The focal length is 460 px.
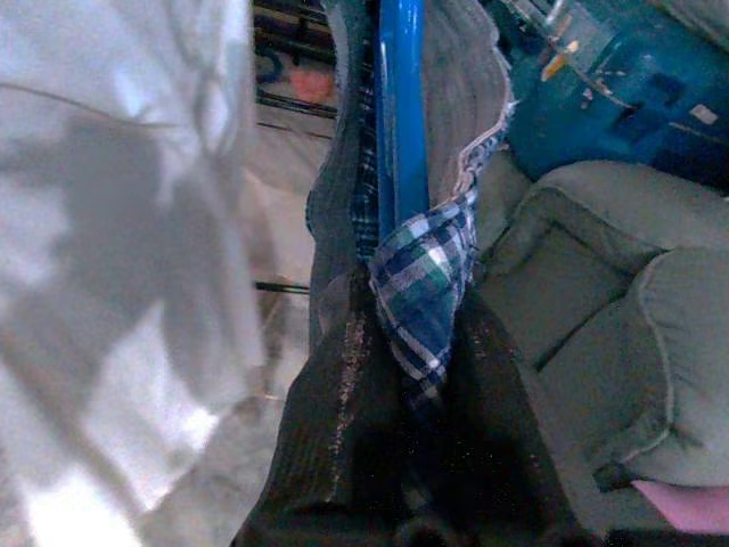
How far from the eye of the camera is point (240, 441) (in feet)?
2.590

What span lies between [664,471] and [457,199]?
514mm

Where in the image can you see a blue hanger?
(400,127)

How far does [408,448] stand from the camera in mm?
70

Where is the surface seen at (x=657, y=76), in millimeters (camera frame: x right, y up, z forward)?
(403, 263, 632)

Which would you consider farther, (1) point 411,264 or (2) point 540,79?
(2) point 540,79

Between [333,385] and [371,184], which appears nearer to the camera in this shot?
[333,385]

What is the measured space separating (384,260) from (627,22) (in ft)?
2.511

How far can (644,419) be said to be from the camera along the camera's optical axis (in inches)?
19.37

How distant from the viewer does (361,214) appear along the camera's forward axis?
0.134 metres

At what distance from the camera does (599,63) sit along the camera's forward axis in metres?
0.652

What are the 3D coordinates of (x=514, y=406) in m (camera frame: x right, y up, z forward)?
(0.020, -0.018, 0.060)

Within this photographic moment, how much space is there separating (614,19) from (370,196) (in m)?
0.719

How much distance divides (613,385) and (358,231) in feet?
1.801

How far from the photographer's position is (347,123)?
13.9 centimetres

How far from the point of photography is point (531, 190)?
0.708 m

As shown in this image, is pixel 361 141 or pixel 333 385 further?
pixel 361 141

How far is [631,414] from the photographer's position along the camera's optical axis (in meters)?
0.521
